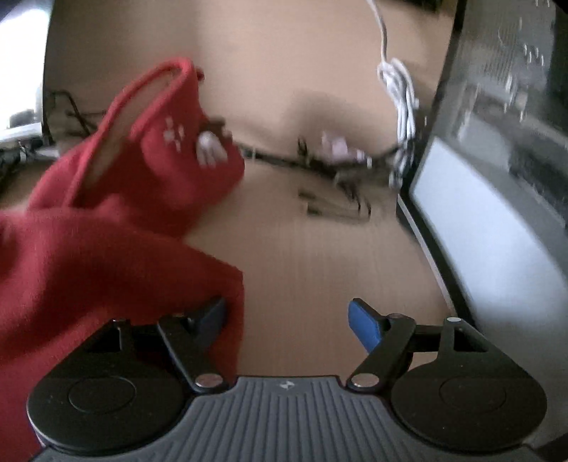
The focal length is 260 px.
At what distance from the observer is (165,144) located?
0.221m

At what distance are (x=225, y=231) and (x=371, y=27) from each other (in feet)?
1.058

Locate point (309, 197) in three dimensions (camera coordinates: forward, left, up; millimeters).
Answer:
(334, -24, 41)

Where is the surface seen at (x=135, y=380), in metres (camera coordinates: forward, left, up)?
(0.049, 0.037, -0.036)

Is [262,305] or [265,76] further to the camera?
[265,76]

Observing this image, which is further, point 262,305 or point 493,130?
point 493,130

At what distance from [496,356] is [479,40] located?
0.966 ft

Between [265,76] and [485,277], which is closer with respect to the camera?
[485,277]

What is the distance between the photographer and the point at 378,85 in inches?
12.66

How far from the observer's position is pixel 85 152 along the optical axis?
0.191 meters

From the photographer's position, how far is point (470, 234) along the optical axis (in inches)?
7.89

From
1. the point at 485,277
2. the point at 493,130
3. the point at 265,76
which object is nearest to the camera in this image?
the point at 485,277

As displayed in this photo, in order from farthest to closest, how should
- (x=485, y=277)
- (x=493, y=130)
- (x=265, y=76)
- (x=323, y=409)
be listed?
(x=265, y=76), (x=493, y=130), (x=485, y=277), (x=323, y=409)

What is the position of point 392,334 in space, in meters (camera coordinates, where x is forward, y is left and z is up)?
(0.077, -0.033, -0.033)

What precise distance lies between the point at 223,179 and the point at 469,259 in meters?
0.245

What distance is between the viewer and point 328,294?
0.728 feet

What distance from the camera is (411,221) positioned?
30.4 cm

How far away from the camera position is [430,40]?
269 mm

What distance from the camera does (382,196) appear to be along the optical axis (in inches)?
14.36

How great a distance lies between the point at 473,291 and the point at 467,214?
2.81 inches

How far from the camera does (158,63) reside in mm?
303

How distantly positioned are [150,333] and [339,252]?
0.213 metres

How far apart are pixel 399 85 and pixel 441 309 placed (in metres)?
0.274
